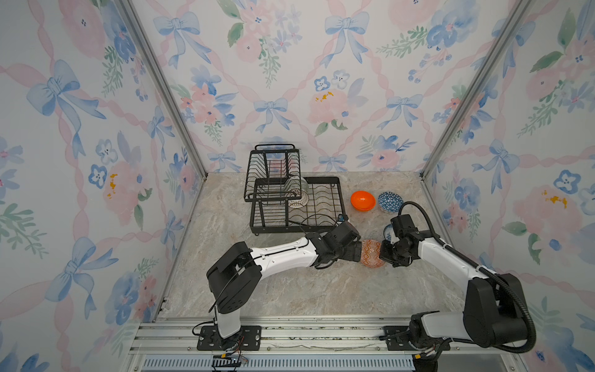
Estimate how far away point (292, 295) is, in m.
0.848
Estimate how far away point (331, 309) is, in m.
0.817
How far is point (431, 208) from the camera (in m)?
1.106
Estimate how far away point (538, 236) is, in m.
0.659
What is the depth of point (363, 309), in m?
0.815
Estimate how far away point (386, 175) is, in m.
1.224
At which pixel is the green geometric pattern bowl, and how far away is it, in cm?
(303, 184), 110.2 cm
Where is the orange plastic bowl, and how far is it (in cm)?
(362, 201), 106.8 cm
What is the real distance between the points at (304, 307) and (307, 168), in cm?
67.9
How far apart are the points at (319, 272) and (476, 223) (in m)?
0.643
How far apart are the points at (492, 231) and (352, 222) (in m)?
0.501
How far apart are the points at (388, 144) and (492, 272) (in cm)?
77.1
